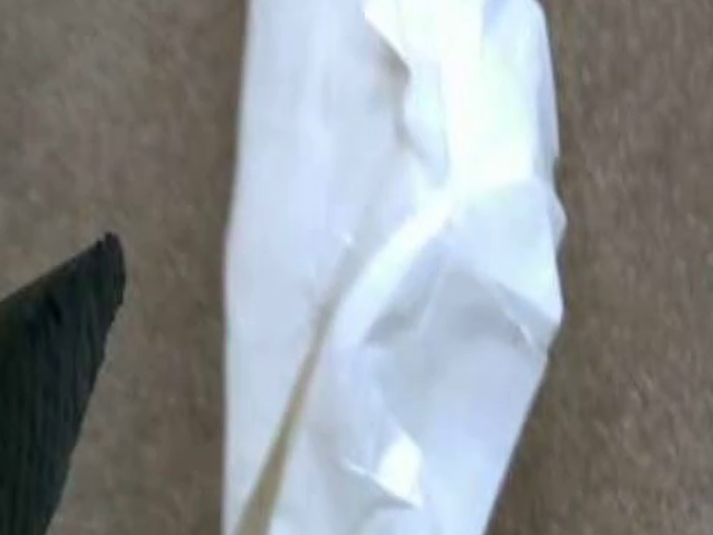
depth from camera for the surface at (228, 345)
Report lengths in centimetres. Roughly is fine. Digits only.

22

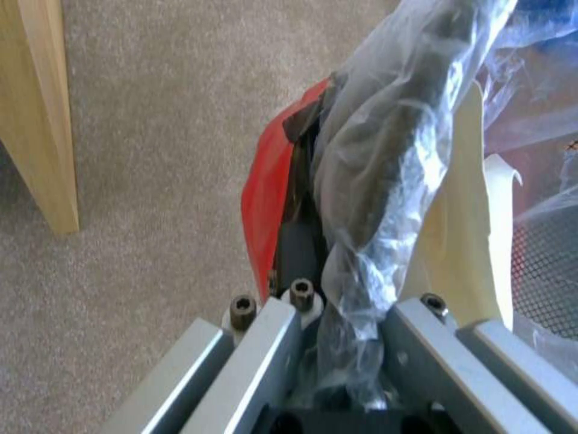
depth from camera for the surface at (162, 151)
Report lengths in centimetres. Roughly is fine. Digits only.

38

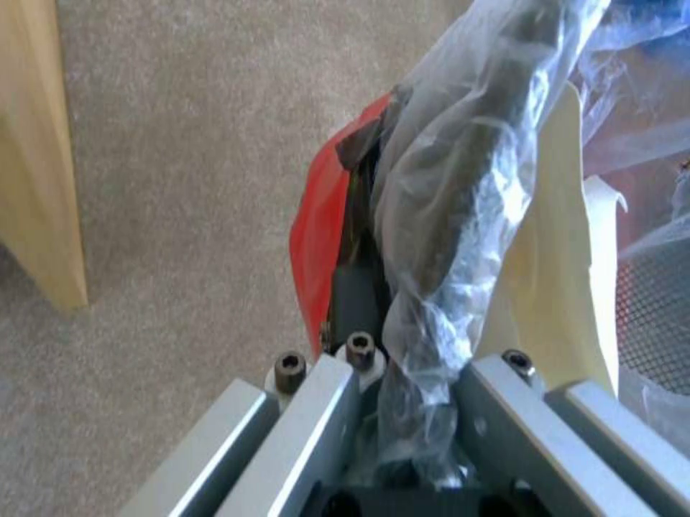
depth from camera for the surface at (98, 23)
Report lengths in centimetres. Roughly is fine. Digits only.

38

